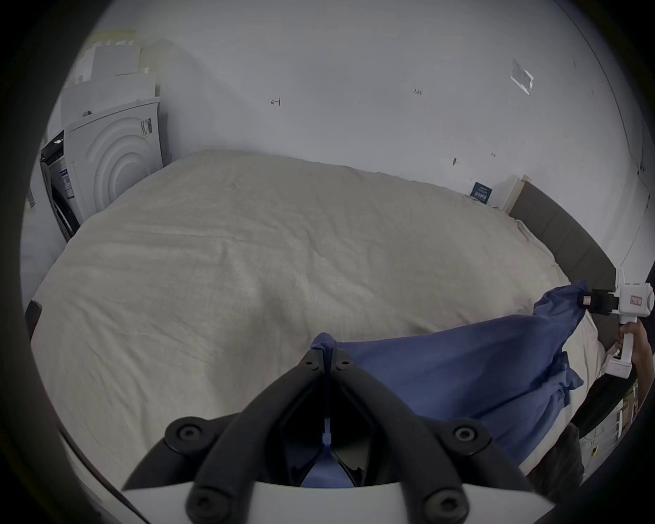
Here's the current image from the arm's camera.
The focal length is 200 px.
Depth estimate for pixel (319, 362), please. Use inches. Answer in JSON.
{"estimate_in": 3.6}

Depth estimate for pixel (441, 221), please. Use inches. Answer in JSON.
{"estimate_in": 23.5}

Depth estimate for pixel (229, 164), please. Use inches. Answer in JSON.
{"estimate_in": 26.1}

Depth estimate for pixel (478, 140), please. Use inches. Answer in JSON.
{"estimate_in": 31.4}

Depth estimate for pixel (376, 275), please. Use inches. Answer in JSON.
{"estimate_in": 13.8}

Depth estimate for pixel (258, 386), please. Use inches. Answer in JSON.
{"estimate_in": 7.5}

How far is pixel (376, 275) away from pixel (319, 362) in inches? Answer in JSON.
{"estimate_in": 10.9}

